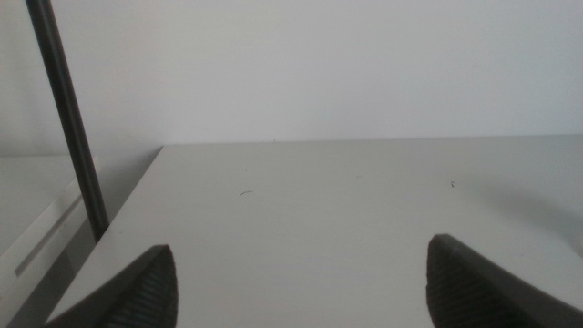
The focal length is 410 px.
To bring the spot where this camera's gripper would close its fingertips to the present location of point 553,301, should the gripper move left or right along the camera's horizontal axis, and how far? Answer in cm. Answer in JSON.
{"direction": "right", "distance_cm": 4.6}

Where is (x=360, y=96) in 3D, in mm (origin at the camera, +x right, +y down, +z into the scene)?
(95, -103, 609)

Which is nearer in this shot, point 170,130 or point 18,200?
point 18,200

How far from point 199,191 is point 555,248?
0.390 metres

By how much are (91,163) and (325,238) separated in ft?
0.828

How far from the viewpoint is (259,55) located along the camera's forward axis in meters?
0.582

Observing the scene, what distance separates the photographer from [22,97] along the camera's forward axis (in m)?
0.612

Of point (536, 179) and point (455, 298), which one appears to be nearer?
point (455, 298)

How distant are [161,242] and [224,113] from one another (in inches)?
10.15

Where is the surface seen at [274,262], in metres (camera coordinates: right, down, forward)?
(-0.020, 0.091, 0.389)

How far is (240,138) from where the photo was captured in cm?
64.3

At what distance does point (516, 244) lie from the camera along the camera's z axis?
404 mm

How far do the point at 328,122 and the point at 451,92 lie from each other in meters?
0.184

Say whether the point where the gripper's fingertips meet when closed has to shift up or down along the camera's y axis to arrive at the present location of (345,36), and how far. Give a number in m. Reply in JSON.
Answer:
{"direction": "up", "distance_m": 0.207}

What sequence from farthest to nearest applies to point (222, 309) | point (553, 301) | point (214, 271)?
1. point (214, 271)
2. point (222, 309)
3. point (553, 301)

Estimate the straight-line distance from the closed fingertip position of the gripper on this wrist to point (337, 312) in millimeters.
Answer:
232

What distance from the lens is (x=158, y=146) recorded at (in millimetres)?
651

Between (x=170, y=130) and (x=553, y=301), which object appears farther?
(x=170, y=130)

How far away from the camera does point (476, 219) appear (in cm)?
44.5

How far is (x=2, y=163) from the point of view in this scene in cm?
60.5

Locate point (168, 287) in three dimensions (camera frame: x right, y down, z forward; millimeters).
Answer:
(-34, 32, 110)

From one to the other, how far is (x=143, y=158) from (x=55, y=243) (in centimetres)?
19.4

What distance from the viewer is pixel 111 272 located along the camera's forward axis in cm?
38.3

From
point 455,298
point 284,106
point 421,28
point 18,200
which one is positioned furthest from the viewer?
point 284,106

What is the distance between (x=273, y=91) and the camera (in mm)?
607

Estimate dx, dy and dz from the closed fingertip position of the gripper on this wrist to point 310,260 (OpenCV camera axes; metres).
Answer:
(0.010, 0.061, 0.272)
